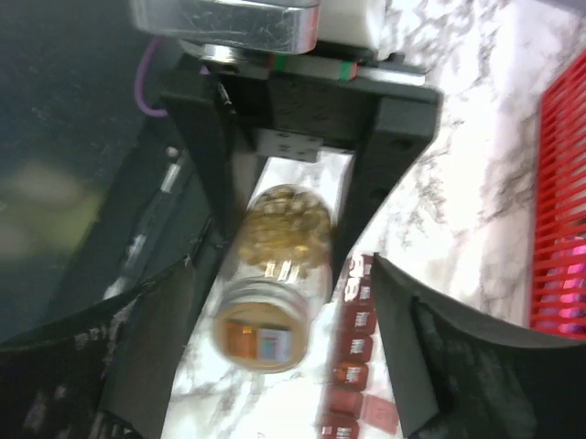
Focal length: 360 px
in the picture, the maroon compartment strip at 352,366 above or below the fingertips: below
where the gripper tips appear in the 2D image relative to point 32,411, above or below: above
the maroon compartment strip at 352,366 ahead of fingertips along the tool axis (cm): 4
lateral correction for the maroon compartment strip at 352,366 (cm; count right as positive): +7
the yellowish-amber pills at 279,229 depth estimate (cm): 17
